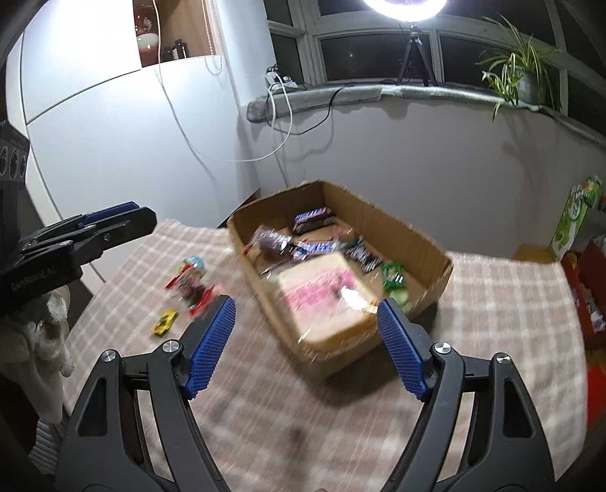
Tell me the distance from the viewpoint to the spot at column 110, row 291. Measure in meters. 0.330 m.
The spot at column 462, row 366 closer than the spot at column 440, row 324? Yes.
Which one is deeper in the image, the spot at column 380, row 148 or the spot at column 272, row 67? The spot at column 272, row 67.
